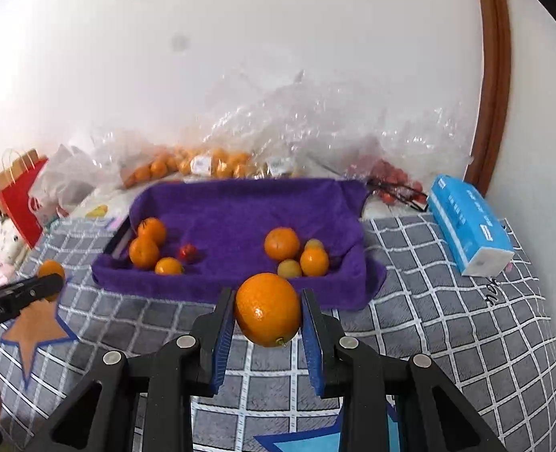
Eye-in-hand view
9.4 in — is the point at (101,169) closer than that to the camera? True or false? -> false
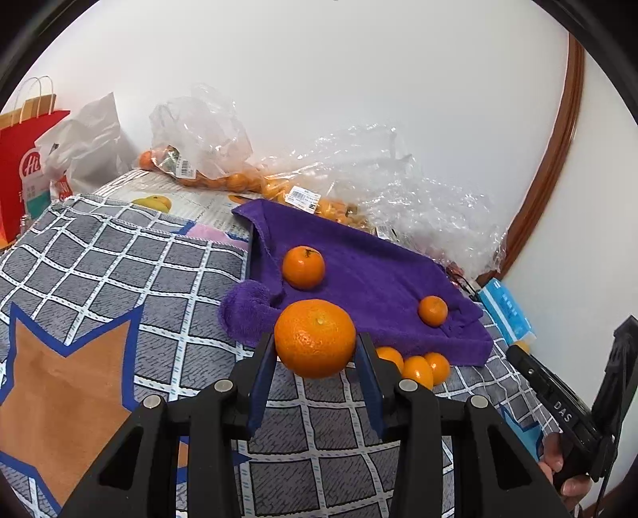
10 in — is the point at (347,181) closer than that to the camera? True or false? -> false
